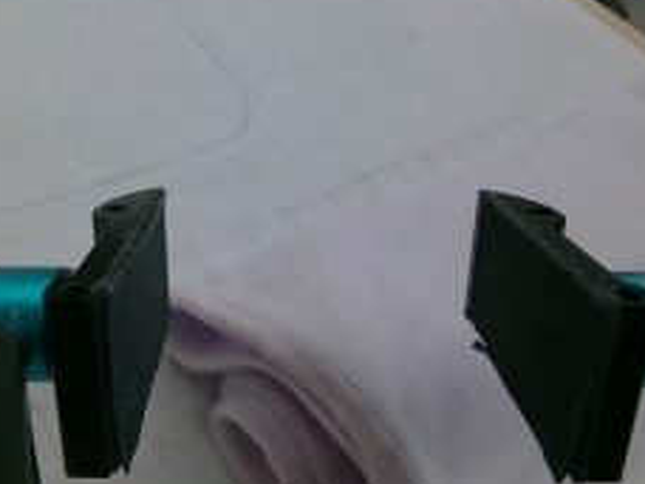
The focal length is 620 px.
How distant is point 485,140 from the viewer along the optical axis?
0.282 m

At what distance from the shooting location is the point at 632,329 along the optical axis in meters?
0.073

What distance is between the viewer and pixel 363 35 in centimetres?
30.3

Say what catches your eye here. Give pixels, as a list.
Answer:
- towel (397,335)

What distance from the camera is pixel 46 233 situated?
0.533 ft

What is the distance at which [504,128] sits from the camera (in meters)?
0.296

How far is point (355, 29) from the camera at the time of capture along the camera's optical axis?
0.997 ft

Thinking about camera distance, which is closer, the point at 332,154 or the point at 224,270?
the point at 224,270

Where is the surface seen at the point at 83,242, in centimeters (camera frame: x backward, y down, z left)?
(-16.6, 0.0, 6.7)

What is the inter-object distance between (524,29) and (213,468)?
33.9cm

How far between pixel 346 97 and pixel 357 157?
38 millimetres

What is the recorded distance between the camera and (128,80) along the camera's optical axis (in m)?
0.215

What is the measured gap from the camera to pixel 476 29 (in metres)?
0.359

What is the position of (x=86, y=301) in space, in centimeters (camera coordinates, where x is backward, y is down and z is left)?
(-6.8, 0.7, 2.7)

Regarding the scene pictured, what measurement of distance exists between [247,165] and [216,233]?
0.113ft

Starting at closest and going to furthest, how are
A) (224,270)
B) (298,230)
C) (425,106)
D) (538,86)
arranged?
(224,270) → (298,230) → (425,106) → (538,86)

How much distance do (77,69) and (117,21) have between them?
39 mm

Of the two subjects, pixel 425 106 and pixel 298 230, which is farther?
pixel 425 106
